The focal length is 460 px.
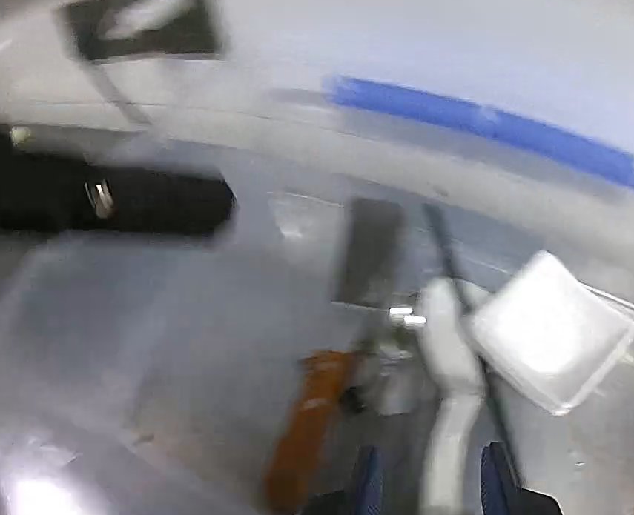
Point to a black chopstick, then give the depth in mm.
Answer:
(493, 396), 244 mm

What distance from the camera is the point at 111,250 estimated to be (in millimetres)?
359

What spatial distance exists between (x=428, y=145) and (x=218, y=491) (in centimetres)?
30.4

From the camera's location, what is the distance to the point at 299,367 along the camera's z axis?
27.4cm

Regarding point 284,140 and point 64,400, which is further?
point 284,140

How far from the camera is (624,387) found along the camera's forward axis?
0.753ft

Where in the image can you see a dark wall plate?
[145, 18]

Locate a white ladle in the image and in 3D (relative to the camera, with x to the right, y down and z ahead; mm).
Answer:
[449,422], at (74, 93, 239)

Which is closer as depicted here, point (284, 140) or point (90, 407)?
point (90, 407)

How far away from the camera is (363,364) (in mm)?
269

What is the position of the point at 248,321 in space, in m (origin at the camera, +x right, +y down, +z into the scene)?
(-0.046, 0.041, 0.299)

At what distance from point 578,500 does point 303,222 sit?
264mm

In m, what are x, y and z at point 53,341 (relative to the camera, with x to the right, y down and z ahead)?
(-0.214, 0.055, 0.318)

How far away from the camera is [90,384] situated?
29.1 cm

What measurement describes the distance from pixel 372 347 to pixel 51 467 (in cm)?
24.4

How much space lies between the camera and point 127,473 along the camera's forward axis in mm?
251

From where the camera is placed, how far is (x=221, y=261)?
331mm

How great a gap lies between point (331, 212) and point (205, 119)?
240mm

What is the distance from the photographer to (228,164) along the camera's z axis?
0.393m
